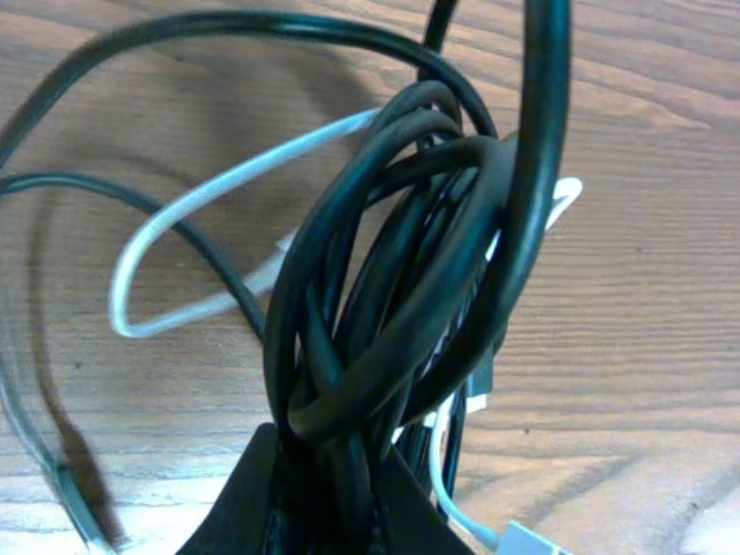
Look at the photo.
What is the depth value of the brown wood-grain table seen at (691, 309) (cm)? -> 29.0 cm
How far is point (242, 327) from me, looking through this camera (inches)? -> 8.0 in
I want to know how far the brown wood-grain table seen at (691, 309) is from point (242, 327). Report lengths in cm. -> 24.4 cm
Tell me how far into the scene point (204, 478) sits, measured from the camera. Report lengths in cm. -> 19.0 cm
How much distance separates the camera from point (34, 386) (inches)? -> 6.8 in
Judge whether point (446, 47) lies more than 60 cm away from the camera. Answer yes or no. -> no
